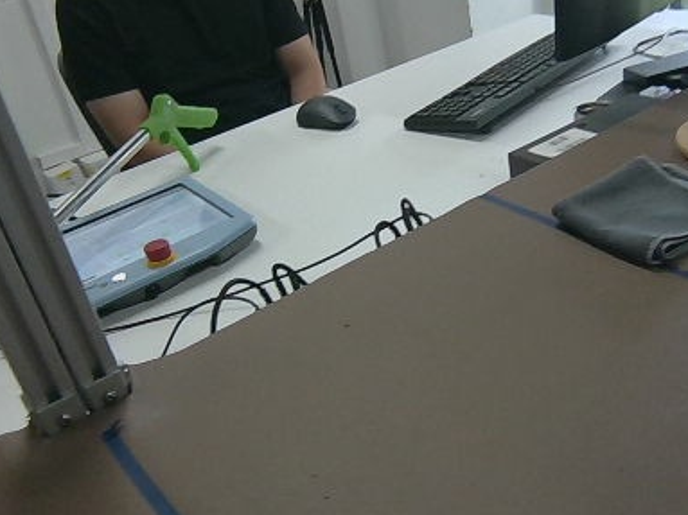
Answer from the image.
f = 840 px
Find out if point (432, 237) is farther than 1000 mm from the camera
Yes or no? no
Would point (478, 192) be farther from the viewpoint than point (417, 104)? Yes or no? no
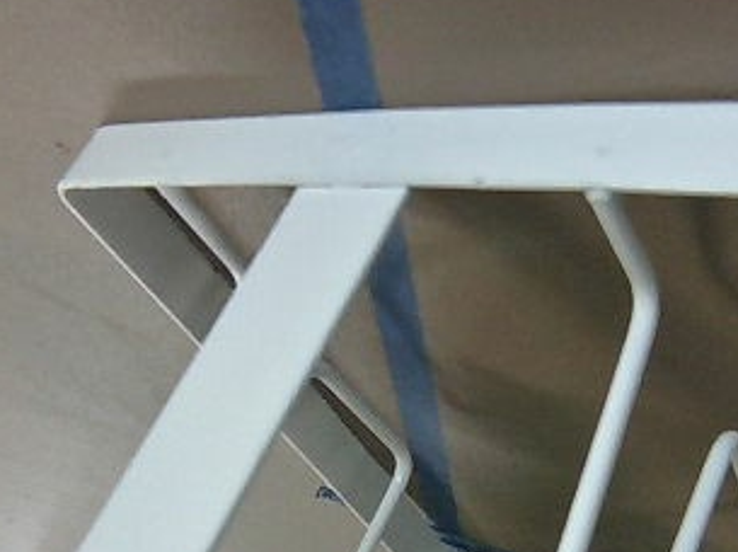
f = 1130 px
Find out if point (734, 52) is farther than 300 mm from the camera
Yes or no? no
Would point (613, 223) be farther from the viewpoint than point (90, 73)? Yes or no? no
